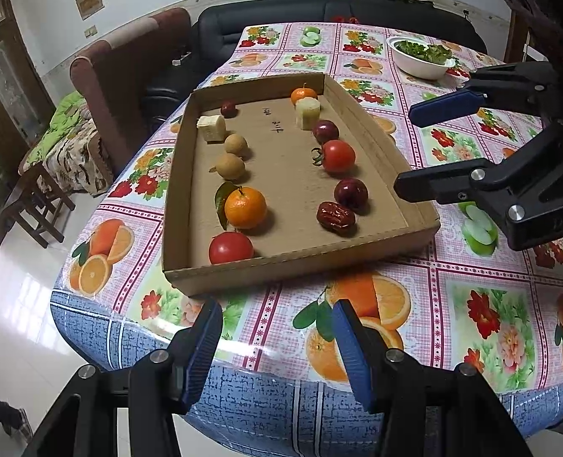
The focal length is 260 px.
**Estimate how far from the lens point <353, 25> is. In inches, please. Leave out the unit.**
19.4

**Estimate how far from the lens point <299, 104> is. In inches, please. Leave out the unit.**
11.1

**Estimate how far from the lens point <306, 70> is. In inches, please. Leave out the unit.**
16.8

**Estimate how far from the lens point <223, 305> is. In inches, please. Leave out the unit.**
7.1

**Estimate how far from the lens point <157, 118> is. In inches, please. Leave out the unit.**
48.7

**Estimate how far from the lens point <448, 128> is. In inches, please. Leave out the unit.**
12.0

